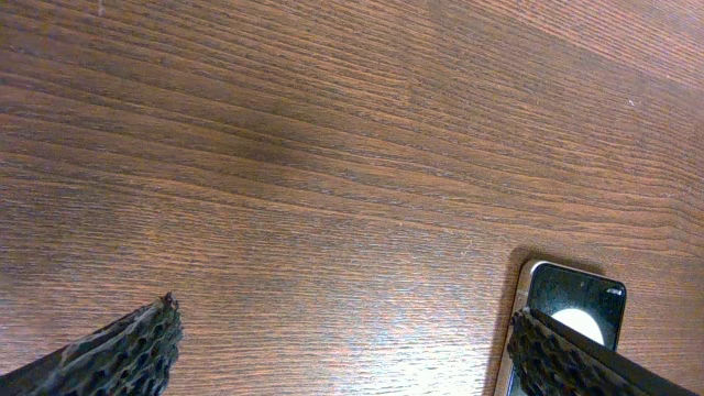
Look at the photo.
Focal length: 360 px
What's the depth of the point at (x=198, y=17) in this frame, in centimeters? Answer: around 12.4 cm
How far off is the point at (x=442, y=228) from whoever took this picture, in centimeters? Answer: around 16.1 cm
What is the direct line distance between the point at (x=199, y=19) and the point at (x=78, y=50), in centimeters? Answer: around 3.9 cm
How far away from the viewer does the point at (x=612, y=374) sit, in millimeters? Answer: around 65 mm
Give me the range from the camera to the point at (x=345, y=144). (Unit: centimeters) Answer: around 14.4 cm
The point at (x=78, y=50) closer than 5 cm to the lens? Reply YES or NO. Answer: NO
